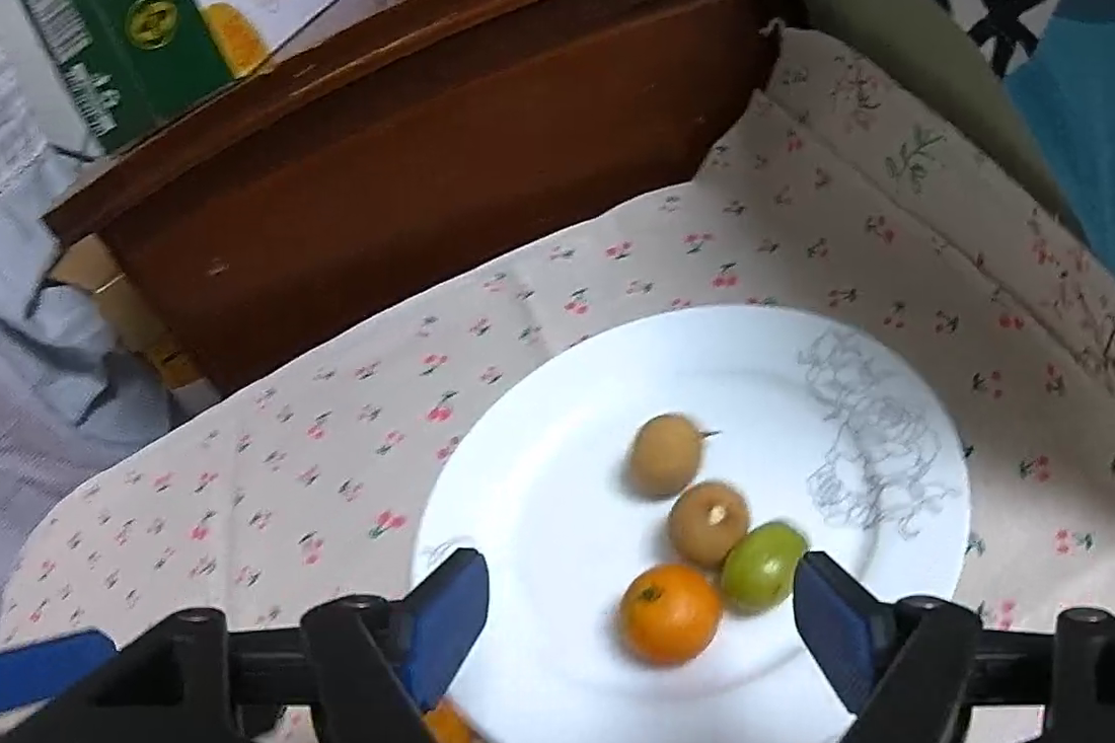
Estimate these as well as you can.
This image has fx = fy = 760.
**Taking min over x of the image's centre point and the white plate at pixel <836, 440>, which would be picked, the object or the centre?**
the centre

**If each half of the frame held a separate inventory, which half's inventory, left or right, would be missing the white plate at pixel <836, 440>?**
left

